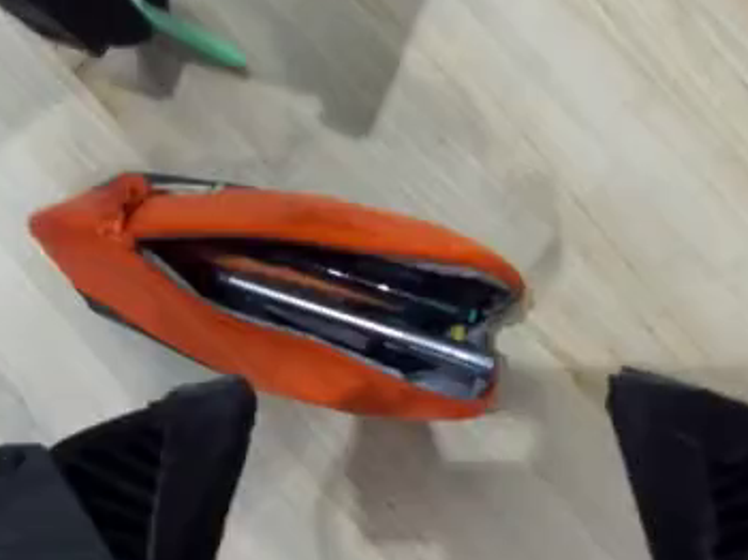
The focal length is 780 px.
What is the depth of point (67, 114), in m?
0.43
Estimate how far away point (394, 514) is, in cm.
41.0
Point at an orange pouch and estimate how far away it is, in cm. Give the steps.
Pixel: (253, 274)
Opposite edges: (32, 234), (490, 340)
Apparent span = √((490 - 32)² + (340 - 234)²) = 470 px
Physical span ≈ 21.9 cm
Distance = focal length × physical span / apparent span = 780 × 21.9 / 470 = 36.3 cm
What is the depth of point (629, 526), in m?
0.40
